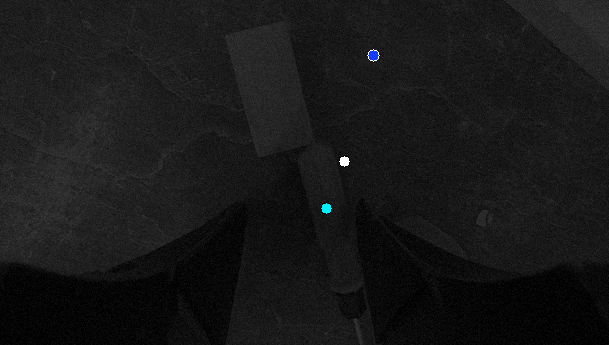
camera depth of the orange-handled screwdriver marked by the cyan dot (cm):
14.4
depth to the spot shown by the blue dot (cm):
15.4
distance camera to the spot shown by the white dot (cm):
15.9
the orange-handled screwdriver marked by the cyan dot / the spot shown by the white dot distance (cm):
2.9
